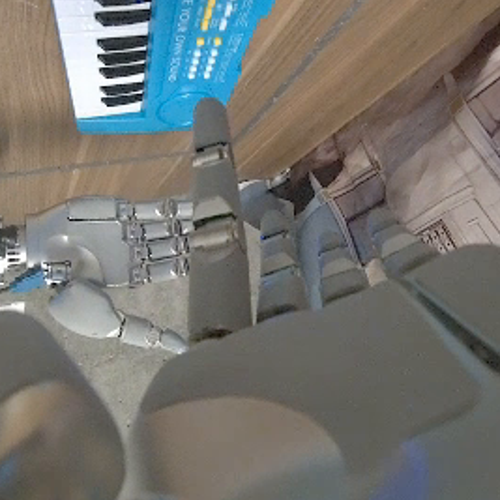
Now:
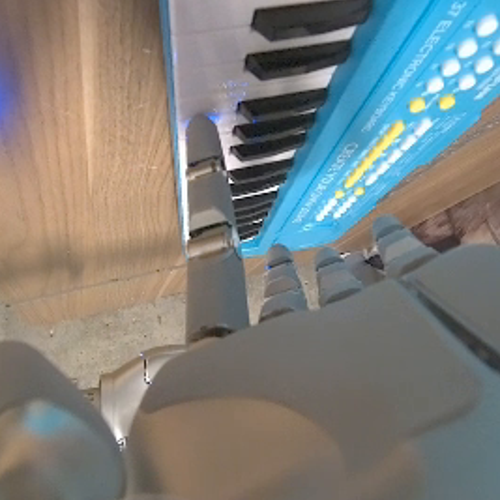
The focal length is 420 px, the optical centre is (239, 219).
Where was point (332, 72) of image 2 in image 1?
out of view
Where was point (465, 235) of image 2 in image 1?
[346, 156]
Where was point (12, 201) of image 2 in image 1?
out of view
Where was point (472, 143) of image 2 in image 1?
[333, 43]
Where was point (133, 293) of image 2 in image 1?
[37, 198]
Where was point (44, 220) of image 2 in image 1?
out of view
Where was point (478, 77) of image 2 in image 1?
out of view
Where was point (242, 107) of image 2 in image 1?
out of view
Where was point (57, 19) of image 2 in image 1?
out of view
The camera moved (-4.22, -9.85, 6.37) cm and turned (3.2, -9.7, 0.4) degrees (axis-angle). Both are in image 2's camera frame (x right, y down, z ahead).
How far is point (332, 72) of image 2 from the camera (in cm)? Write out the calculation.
Match in image 1: out of view, so can't triangulate
Depth ≈ 17.0 cm
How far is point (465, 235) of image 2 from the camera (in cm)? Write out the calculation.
Match in image 1: (346, 156)
Lens distortion: small, but non-square pixels can throw off triangulation
Depth ≈ 71.9 cm
